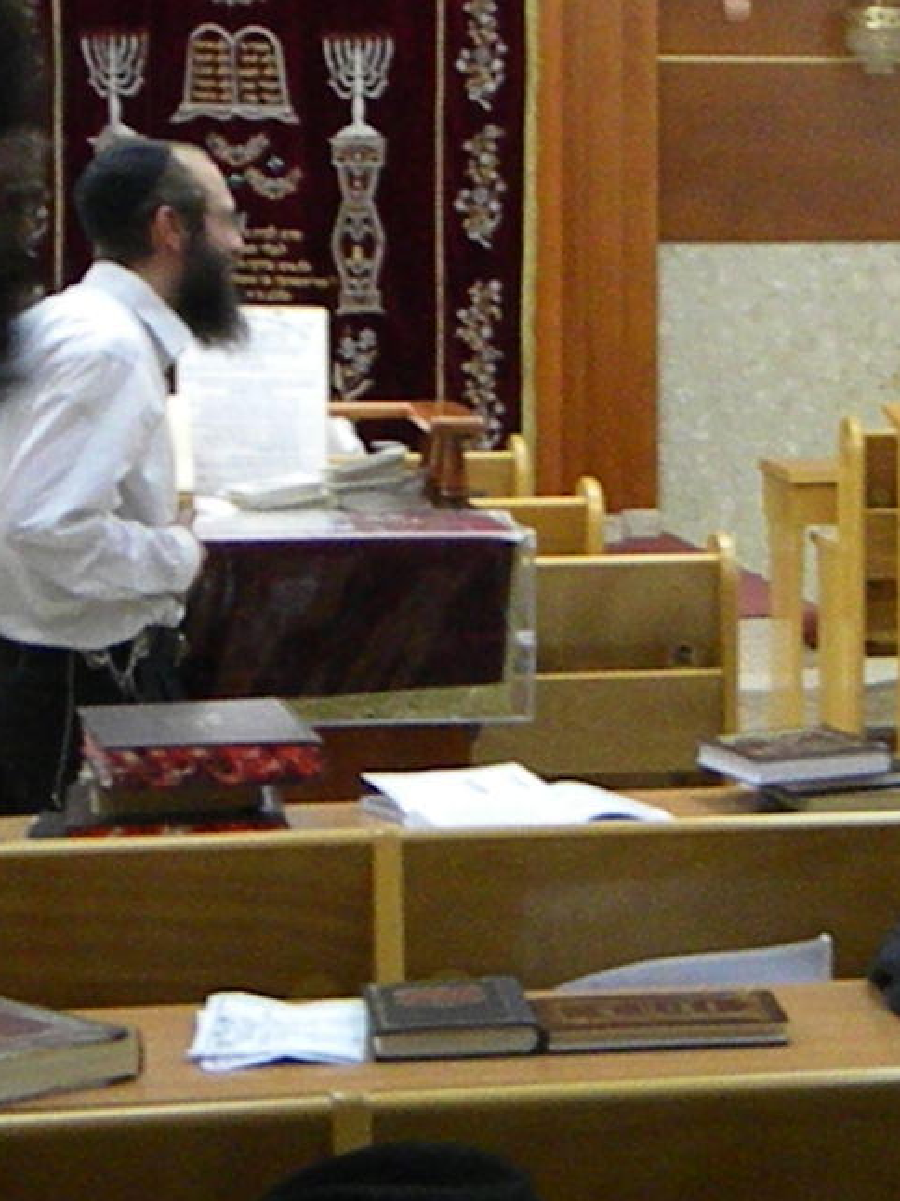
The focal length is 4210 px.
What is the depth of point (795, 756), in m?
5.69
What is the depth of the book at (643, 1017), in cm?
420.6
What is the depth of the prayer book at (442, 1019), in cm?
421.9
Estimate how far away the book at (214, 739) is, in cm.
497.6
